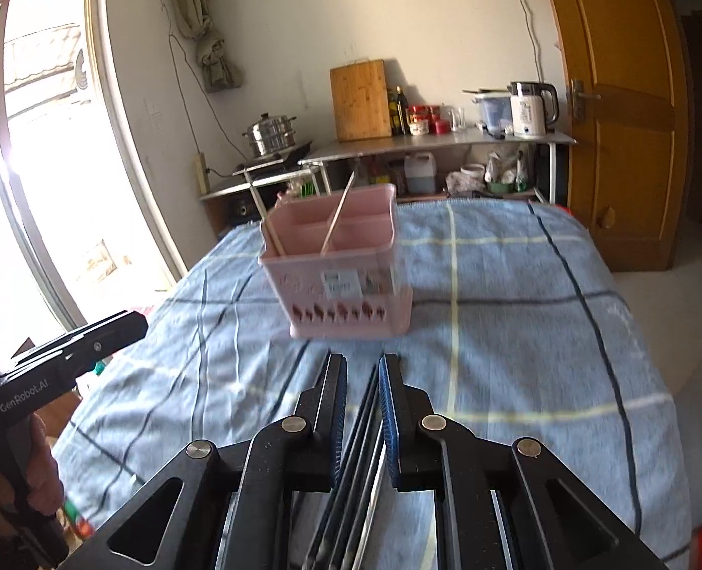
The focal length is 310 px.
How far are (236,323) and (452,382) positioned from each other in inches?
12.01

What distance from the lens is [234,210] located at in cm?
167.9

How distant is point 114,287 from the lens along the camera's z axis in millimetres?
2771

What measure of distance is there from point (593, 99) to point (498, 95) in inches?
17.78

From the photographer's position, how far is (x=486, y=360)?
271 mm

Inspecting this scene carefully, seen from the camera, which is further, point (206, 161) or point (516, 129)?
point (206, 161)

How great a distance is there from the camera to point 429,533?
0.522 feet

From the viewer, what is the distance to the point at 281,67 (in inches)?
56.90

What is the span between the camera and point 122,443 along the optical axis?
266mm

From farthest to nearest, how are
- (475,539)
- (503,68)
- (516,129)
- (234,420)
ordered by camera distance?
(503,68), (516,129), (234,420), (475,539)

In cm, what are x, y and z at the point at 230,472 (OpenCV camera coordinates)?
(-3.1, 4.8, 6.4)

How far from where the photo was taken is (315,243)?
0.342 m

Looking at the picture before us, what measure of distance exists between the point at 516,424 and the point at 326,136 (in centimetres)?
176.2

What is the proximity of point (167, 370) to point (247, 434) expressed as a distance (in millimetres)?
190

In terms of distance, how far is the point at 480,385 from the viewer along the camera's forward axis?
0.824ft

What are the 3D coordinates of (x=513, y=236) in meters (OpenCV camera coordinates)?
(0.264, -0.079, 0.448)

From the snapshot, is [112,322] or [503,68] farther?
[503,68]

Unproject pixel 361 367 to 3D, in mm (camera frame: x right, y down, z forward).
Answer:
(11, 85, 310)

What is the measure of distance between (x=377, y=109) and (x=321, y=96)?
14.04 inches

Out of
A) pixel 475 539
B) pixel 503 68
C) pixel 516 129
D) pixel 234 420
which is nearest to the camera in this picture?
pixel 475 539

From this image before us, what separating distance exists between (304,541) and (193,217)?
166.4 cm

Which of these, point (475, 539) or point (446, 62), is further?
point (446, 62)

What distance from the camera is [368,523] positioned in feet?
0.575
